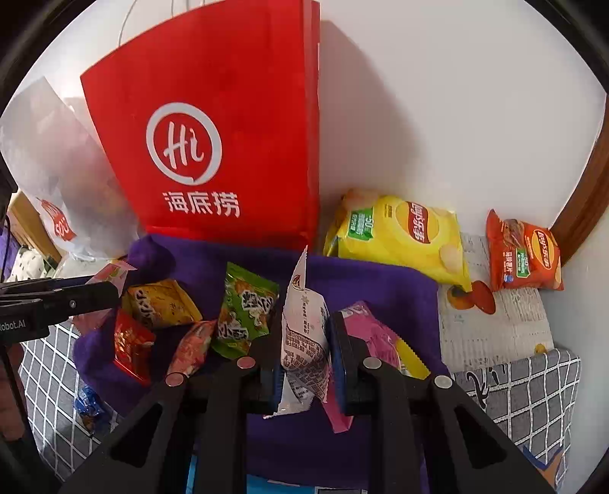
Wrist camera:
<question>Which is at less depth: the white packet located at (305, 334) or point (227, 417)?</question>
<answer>Point (227, 417).</answer>
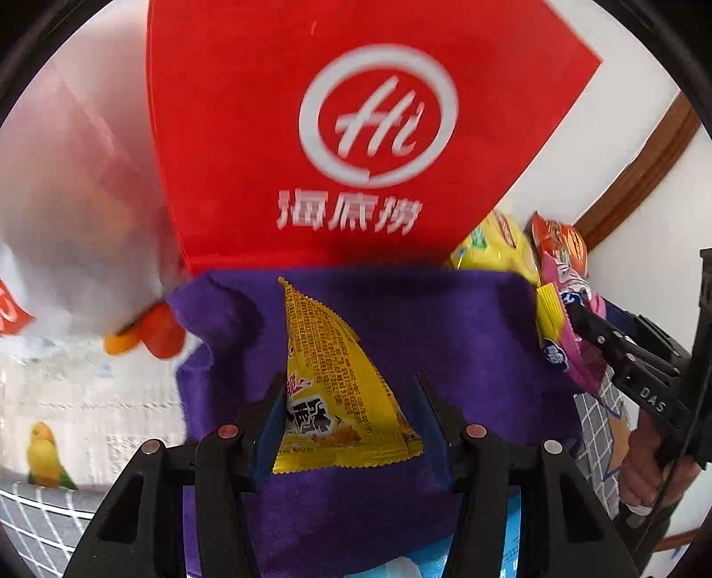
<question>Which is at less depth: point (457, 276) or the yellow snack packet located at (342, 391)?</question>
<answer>The yellow snack packet located at (342, 391).</answer>
